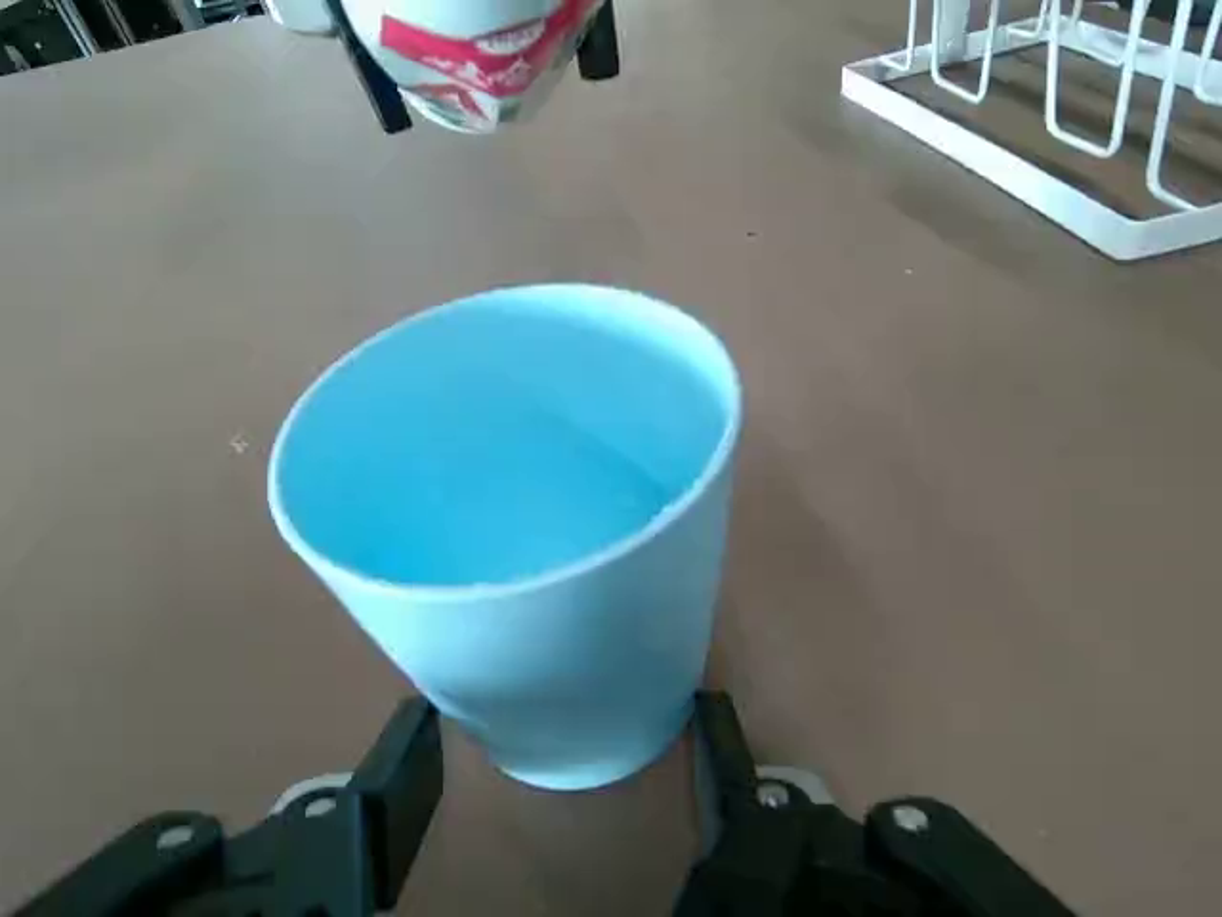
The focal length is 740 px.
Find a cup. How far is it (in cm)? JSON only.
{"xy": [518, 518], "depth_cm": 15.3}
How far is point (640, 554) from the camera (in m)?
0.095
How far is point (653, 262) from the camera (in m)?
0.314
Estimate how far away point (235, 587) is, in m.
0.215
